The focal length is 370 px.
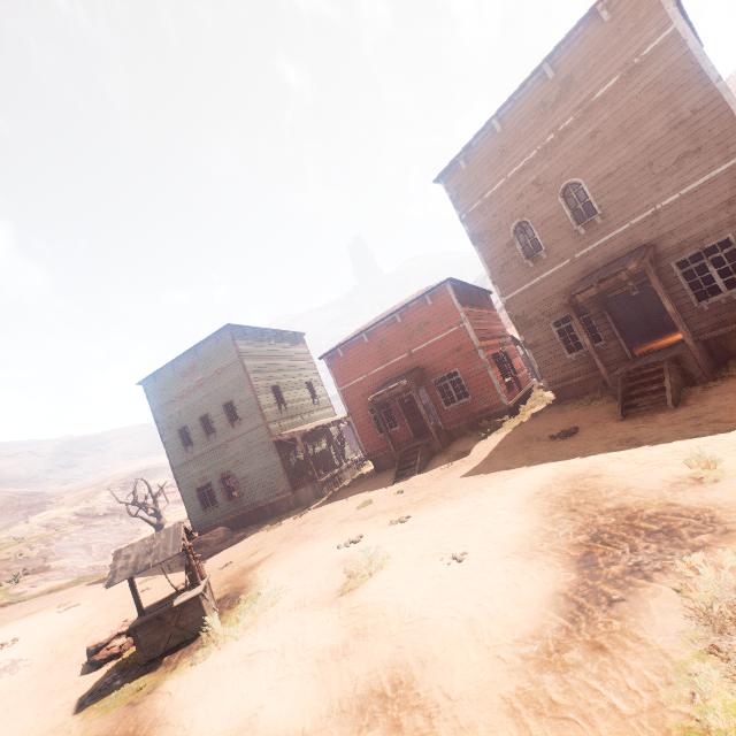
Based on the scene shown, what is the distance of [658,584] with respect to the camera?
368 cm

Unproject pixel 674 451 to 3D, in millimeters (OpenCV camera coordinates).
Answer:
(5491, 1494, 6594)

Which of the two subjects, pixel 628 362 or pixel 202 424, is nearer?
pixel 628 362

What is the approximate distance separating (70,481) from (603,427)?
9667 cm

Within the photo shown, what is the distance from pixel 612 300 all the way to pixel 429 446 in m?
12.7

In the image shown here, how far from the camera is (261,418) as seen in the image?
20.7 metres

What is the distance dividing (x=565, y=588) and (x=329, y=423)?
18.7 metres

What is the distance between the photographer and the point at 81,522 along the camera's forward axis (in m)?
39.5

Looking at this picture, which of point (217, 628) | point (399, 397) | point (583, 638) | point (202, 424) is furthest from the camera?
point (202, 424)

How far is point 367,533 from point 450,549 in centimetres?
359

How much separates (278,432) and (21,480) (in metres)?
83.4

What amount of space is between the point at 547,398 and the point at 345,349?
33.6ft

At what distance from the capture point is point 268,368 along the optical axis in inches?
909

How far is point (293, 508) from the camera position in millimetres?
20234

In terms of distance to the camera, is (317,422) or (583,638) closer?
(583,638)

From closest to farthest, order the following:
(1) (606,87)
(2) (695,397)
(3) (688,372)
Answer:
(2) (695,397), (3) (688,372), (1) (606,87)

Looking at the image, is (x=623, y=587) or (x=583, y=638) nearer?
(x=583, y=638)

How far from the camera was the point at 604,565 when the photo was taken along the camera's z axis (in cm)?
436

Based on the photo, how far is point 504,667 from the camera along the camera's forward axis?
3.52m

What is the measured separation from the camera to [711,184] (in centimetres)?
1010

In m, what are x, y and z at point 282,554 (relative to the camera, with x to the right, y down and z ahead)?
(-2.65, 5.79, 11.40)

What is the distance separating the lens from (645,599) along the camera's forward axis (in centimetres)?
357

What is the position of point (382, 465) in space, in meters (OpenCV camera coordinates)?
(0.77, 5.18, 19.62)
